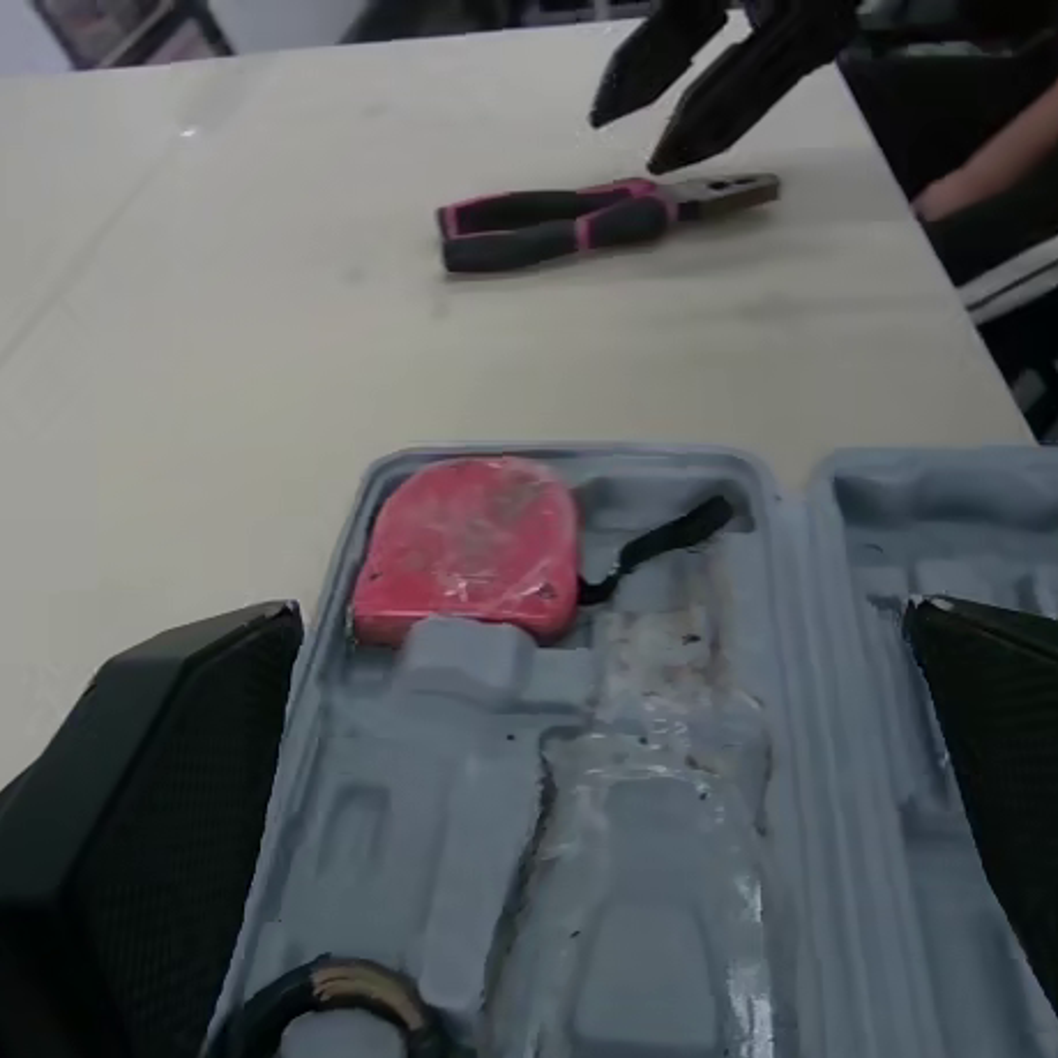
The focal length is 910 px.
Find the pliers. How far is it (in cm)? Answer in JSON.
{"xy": [501, 231], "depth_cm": 39.6}
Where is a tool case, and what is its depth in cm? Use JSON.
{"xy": [660, 847], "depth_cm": 19.4}
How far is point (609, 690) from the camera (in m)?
0.223
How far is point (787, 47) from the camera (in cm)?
33.7
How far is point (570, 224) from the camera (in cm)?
39.1
